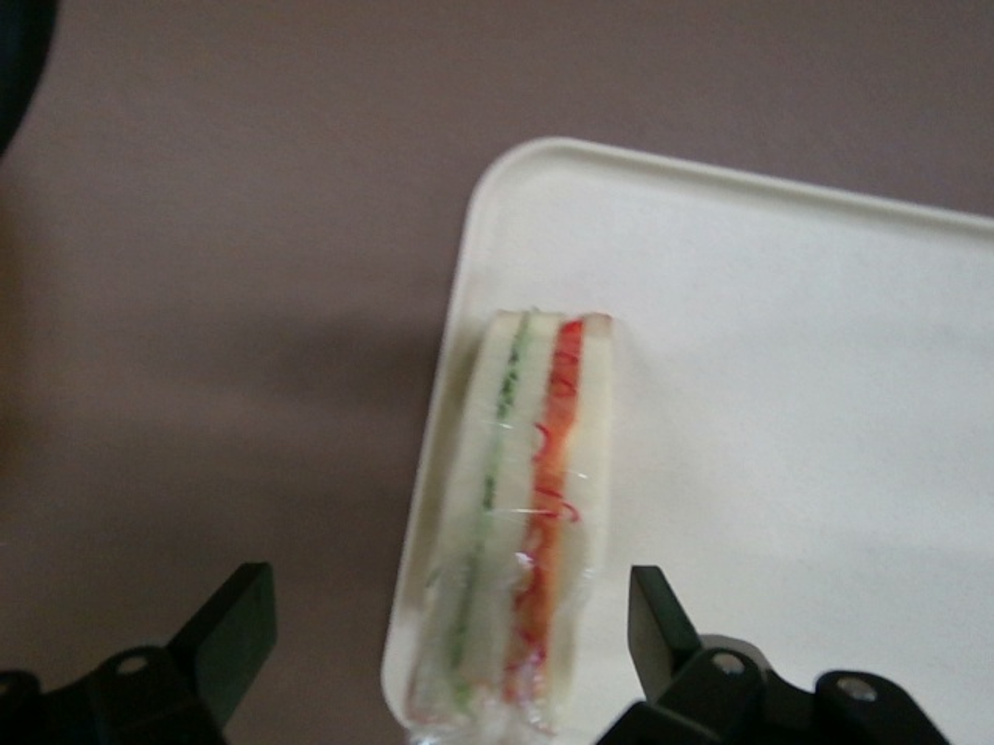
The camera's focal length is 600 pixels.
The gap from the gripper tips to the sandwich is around 2.8 cm.
